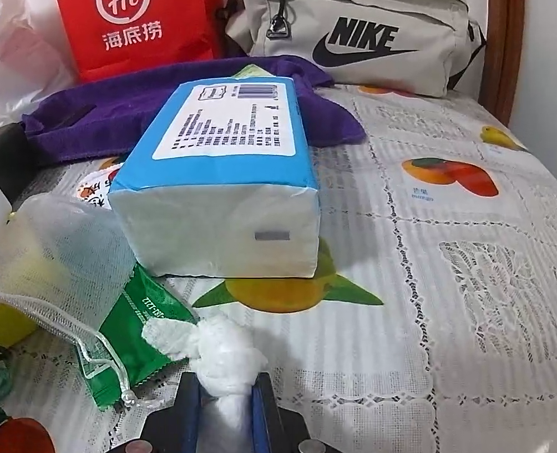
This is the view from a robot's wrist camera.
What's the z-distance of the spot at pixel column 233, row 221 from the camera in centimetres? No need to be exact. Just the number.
14
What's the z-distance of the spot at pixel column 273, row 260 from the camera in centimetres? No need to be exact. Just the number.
16
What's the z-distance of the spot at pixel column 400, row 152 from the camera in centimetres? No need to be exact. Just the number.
28
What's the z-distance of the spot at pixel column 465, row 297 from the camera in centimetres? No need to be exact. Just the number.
16
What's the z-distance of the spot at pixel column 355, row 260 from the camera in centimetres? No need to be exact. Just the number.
18
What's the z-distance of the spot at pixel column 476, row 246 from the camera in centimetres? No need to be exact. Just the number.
19
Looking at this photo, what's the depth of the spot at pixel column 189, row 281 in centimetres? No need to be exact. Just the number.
16
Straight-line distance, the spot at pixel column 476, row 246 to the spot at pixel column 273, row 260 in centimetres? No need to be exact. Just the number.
13
